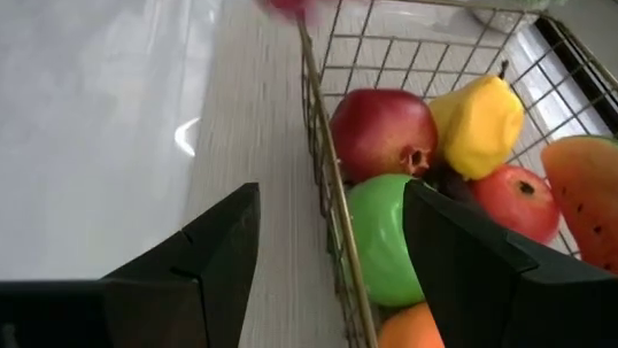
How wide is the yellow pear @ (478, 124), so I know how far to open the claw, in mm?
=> ~60 millimeters
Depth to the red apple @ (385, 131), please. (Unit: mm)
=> ~253 millimeters
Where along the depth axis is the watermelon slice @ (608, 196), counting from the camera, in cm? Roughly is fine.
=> ~21 centimeters
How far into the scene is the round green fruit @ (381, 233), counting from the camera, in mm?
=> ~213 millimeters
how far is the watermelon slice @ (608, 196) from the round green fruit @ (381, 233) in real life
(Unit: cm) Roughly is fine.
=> ~13 centimeters
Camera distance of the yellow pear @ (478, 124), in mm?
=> ~241 millimeters
